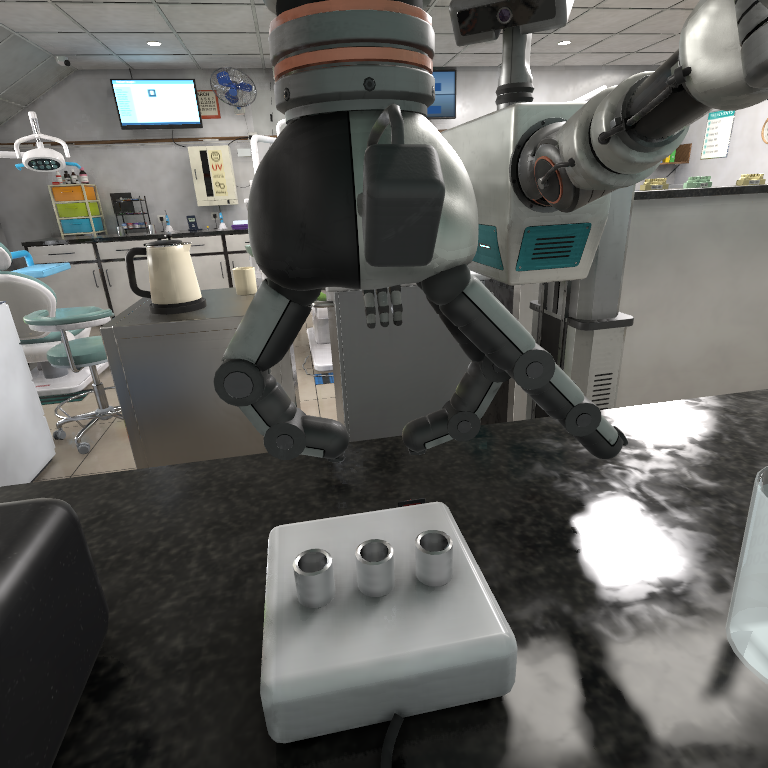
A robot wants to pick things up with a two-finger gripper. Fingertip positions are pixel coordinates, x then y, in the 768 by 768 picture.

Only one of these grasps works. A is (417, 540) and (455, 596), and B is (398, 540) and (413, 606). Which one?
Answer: A

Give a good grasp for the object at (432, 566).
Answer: [[403, 554], [467, 561]]

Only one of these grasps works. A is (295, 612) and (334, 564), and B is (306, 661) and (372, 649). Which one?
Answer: A

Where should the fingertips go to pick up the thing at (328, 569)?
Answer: [[292, 609], [337, 566]]

